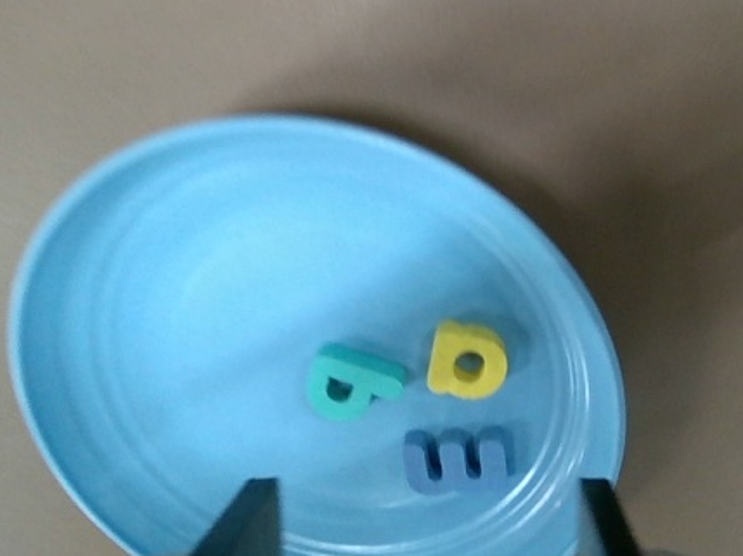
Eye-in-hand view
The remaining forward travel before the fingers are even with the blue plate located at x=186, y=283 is 6 cm.
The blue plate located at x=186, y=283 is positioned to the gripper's left.
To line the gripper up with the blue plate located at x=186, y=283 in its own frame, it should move 8 cm to the left and 5 cm up.
